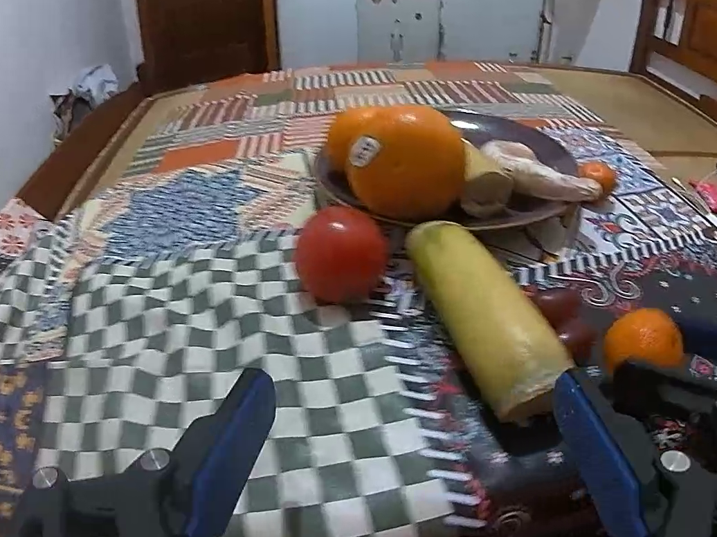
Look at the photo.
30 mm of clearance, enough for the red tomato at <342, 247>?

No

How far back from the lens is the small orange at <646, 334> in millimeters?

~148 mm

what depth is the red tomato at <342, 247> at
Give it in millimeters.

~197 mm

